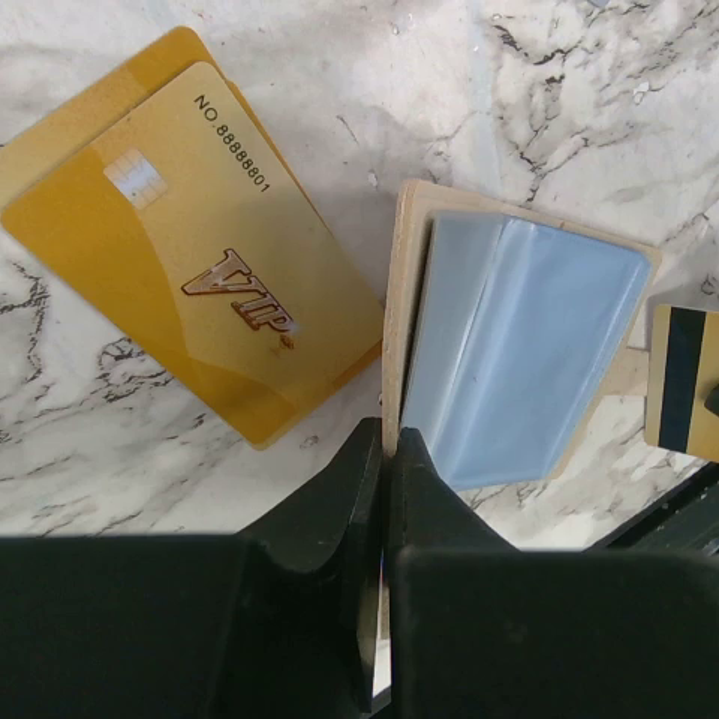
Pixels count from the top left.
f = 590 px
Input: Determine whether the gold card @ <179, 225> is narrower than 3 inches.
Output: Yes.
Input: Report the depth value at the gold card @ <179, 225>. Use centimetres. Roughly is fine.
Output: 13 centimetres.
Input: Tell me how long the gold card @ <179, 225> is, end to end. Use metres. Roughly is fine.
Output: 0.09 metres.
